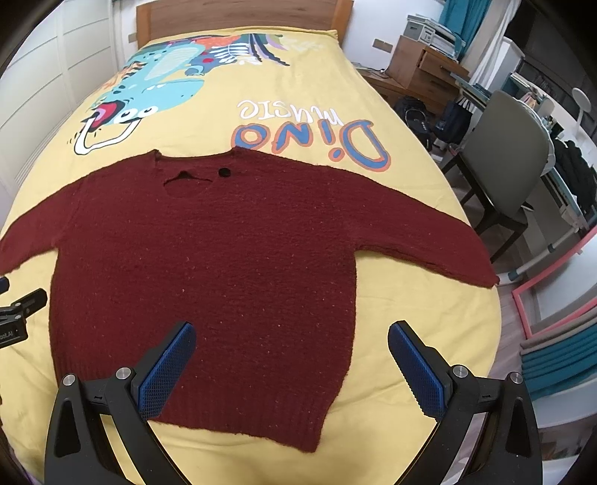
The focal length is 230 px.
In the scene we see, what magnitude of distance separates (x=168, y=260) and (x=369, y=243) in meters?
0.271

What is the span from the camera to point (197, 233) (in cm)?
29.0

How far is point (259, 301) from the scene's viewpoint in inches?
10.04

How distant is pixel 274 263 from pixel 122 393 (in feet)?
0.778

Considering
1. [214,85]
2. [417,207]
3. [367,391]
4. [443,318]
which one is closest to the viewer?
[367,391]

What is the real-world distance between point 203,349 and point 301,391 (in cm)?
11.4

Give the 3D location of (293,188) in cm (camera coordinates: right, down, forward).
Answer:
(-0.1, -10.1, 34.5)

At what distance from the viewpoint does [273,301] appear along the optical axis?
0.258 meters

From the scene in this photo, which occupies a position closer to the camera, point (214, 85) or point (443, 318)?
point (443, 318)

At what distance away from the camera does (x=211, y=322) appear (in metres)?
0.236

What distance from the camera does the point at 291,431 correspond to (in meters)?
0.187

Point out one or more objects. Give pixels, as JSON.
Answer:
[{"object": "grey chair", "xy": [503, 160]}, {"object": "wooden headboard", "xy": [238, 14]}]

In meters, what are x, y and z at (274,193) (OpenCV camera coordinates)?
(-0.031, -0.092, 0.341)

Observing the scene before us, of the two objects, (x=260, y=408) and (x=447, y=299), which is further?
(x=447, y=299)

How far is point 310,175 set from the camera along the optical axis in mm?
353

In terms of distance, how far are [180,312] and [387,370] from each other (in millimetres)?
265

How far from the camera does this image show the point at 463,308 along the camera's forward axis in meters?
0.310

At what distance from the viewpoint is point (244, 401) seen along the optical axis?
0.644ft
